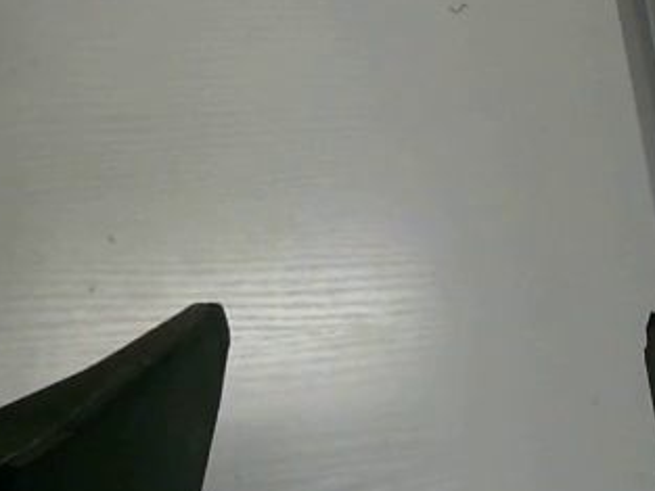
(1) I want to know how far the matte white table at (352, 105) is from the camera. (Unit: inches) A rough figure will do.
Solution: 14
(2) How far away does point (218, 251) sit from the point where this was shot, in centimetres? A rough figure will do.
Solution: 34
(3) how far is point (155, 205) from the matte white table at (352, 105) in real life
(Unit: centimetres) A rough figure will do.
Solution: 9
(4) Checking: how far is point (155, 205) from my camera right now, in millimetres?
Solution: 334
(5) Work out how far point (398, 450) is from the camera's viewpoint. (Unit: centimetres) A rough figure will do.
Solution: 34
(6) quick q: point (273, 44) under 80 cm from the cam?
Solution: Yes
